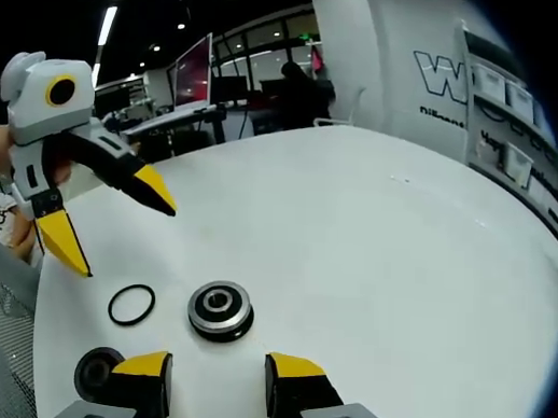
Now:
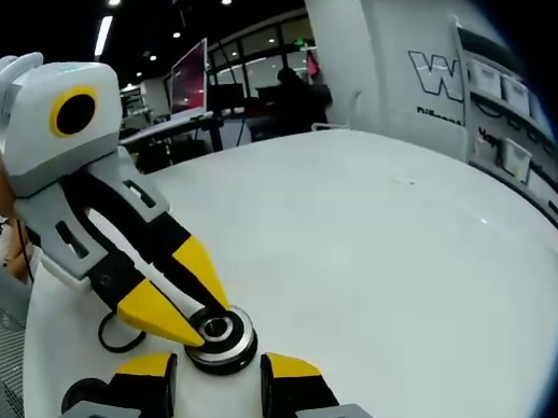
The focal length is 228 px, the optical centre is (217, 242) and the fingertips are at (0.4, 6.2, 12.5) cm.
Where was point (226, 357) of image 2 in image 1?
[225, 326]
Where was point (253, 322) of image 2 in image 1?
[249, 299]
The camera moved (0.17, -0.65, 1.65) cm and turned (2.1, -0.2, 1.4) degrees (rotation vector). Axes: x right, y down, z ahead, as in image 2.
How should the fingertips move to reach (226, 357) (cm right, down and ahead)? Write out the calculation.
Same point in image 1: (225, 326)
Lens distortion: too large to triangulate
Depth by eye ≈ 10.9 cm
Right of the camera ≈ 0.5 cm
Down from the camera ≈ 6.0 cm
From the fingertips = (right, down, depth) - fingertips = (0.5, 6.0, 10.9) - (0.4, 6.2, 12.5) = (0.1, -0.2, -1.6) cm
Between the fingers? yes
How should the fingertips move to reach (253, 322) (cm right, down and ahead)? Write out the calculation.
Same point in image 1: (249, 299)
Lens distortion: too large to triangulate
Depth by eye ≈ 14.6 cm
Right of the camera ≈ 2.4 cm
Down from the camera ≈ 5.4 cm
From the fingertips = (right, down, depth) - fingertips = (2.4, 5.4, 14.6) - (0.4, 6.2, 12.5) = (2.0, -0.8, 2.1) cm
Between the fingers? no
